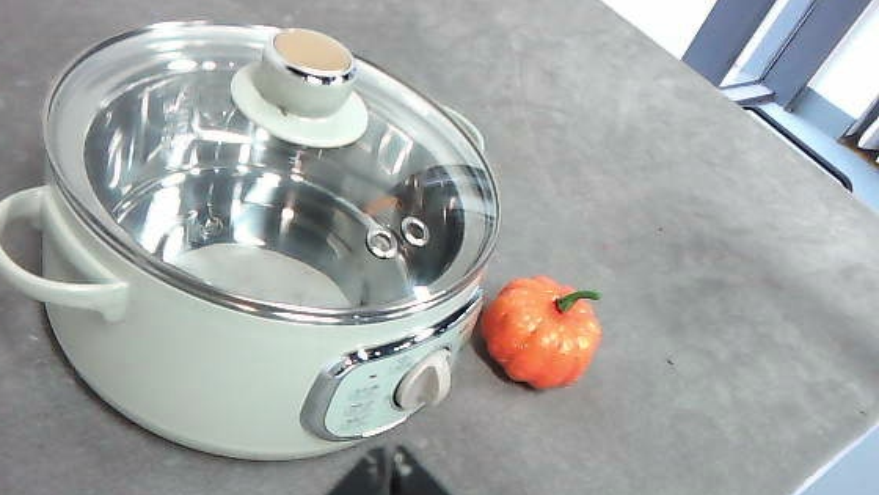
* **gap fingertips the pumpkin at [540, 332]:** 14 inches.
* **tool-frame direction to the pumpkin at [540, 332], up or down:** Down.
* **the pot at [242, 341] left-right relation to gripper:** Left.
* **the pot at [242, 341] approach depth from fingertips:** 7 inches.
